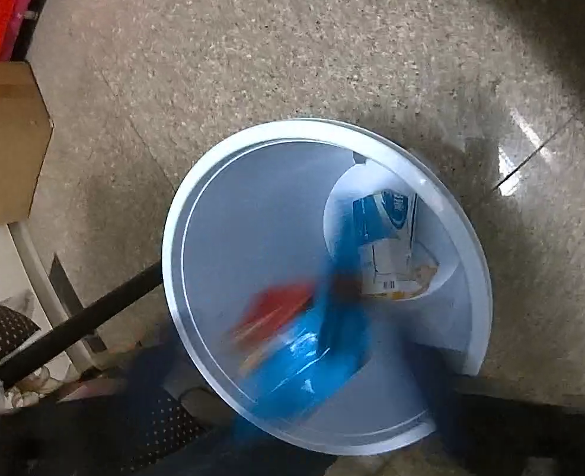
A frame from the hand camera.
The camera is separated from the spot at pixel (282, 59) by nineteen inches.
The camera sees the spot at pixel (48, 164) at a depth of thirty-five inches.
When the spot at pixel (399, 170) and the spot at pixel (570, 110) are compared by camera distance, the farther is the spot at pixel (570, 110).
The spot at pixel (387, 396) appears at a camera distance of eleven inches.
